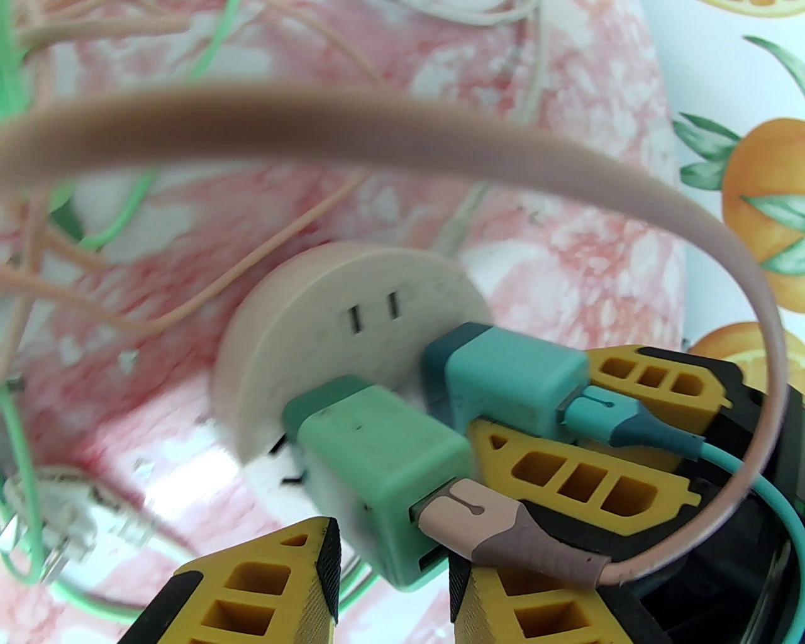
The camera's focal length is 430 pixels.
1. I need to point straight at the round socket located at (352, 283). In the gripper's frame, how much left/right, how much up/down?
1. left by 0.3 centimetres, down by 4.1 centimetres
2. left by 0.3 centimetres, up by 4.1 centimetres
2. left by 0.3 centimetres, up by 4.1 centimetres
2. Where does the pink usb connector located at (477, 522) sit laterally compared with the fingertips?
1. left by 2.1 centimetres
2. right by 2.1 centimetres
2. right by 2.1 centimetres
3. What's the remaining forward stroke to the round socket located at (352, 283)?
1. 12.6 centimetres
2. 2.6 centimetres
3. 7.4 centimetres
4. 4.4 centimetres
4. 4.4 centimetres
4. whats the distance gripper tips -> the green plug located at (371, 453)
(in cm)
2.1 centimetres.
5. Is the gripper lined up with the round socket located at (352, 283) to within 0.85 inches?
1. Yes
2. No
2. No
